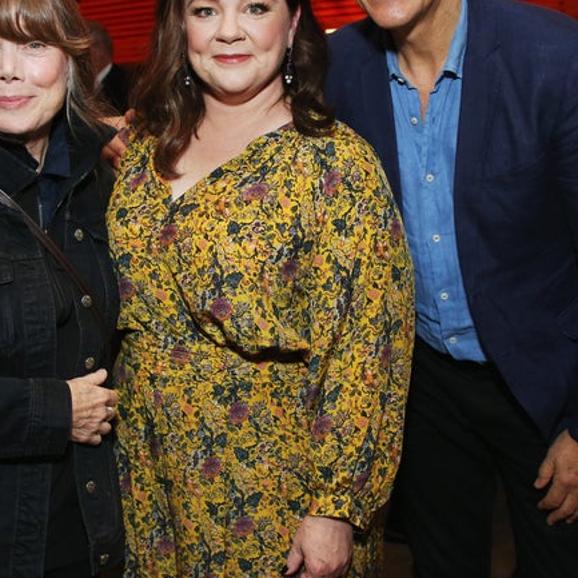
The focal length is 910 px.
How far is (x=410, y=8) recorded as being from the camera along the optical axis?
1755mm

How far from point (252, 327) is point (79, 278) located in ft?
1.08

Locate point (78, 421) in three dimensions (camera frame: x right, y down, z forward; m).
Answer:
(-0.37, 0.23, 1.59)

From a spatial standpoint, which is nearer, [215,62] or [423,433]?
[215,62]

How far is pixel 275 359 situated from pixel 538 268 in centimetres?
55

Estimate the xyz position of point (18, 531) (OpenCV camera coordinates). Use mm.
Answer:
(-465, 417, 1570)

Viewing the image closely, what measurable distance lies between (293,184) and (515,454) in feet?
2.56

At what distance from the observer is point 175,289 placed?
1.75 metres

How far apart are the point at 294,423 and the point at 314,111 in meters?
0.61

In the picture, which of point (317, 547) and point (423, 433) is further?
point (423, 433)

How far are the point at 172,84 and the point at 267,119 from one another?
8.8 inches

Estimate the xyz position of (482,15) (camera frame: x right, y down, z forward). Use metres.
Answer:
(0.38, -0.54, 1.79)

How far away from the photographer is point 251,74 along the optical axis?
1742mm

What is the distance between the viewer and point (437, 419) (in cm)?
208

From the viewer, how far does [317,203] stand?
5.50 feet

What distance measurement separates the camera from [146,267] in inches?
68.8

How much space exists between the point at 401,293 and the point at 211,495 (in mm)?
536

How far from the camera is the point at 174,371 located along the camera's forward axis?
1.77m

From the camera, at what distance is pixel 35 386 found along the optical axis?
153 cm

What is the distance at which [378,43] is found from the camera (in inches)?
77.5
